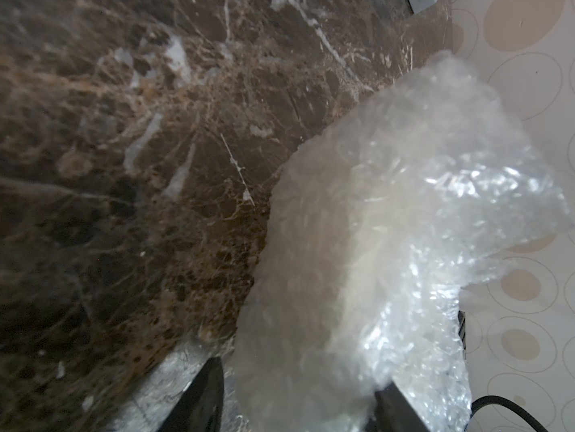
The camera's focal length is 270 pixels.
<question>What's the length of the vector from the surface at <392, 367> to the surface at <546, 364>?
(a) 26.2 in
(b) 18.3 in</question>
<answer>a</answer>
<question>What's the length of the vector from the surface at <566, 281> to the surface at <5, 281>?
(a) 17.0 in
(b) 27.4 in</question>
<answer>b</answer>
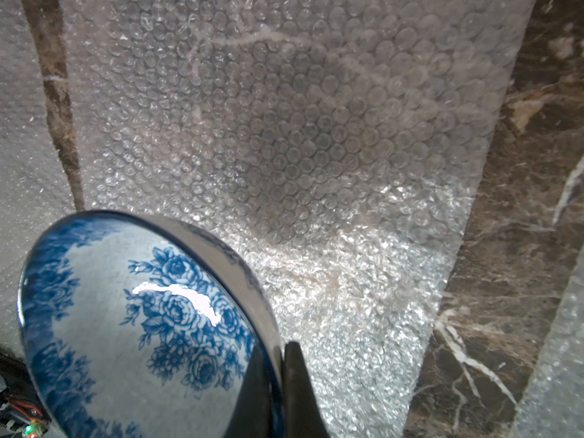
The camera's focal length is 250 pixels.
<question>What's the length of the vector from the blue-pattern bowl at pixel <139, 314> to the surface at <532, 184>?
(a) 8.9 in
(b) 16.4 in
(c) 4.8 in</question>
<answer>a</answer>
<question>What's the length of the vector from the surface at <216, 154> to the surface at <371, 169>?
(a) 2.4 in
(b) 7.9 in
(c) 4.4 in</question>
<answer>c</answer>
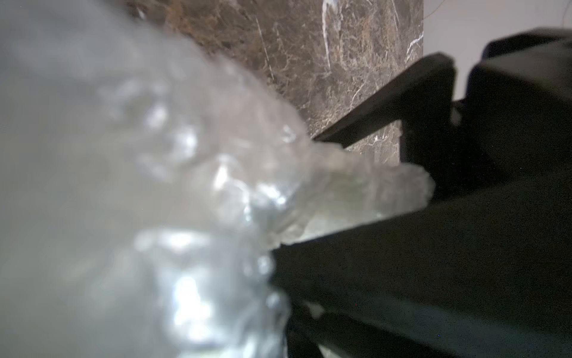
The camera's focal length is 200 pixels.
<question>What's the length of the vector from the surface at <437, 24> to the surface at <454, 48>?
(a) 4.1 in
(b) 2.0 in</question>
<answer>b</answer>
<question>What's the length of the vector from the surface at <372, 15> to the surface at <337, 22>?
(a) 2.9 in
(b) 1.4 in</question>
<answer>a</answer>
